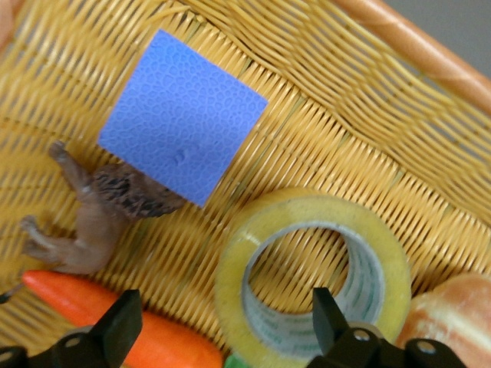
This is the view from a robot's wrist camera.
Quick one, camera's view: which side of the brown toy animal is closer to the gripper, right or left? Right
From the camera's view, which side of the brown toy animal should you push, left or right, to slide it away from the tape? Right
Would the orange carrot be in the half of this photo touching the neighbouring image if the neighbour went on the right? No
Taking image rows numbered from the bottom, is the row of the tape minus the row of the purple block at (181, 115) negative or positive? Negative
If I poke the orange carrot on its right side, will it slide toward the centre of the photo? No
